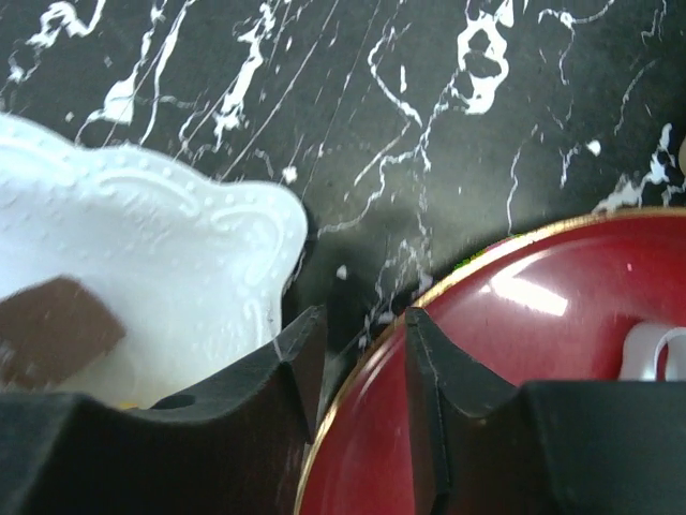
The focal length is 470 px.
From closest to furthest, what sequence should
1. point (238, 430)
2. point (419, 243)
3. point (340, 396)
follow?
point (238, 430) < point (340, 396) < point (419, 243)

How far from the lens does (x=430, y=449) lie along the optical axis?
7.8 cm

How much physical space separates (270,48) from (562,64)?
129 millimetres

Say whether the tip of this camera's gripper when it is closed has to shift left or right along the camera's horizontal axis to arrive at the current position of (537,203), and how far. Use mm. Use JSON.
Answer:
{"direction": "right", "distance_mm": 81}

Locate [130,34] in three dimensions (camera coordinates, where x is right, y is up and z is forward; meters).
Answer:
(-0.092, 0.097, 0.211)

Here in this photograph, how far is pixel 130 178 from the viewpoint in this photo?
0.195m

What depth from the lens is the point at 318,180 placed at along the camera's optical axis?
20.7 cm

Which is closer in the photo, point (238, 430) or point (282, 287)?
point (238, 430)

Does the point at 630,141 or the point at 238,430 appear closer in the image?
the point at 238,430

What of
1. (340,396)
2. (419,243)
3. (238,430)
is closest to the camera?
(238,430)

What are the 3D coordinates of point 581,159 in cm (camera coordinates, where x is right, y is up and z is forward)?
(10.7, 4.4, 19.9)

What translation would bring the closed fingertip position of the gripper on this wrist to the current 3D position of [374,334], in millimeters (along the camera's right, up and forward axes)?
(8, -15, 59)

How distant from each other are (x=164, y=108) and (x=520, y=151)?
15.8 cm

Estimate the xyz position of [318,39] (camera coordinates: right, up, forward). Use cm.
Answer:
(-1.0, 9.5, 20.5)

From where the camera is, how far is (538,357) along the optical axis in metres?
0.200

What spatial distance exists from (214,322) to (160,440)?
0.513 ft

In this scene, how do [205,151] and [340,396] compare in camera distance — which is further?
[205,151]

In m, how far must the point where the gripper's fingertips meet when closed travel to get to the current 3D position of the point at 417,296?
0.063

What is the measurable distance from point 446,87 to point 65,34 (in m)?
0.167

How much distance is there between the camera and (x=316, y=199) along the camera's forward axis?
0.681 ft

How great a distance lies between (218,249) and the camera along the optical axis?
7.72 inches

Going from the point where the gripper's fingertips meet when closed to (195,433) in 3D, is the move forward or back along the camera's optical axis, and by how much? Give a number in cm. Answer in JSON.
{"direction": "back", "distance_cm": 9.9}

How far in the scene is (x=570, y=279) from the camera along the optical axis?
0.198 m

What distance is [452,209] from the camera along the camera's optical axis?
0.203 meters

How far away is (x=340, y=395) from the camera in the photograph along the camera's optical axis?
0.603 ft

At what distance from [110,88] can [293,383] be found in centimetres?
17.6

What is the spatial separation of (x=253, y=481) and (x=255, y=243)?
0.127 meters
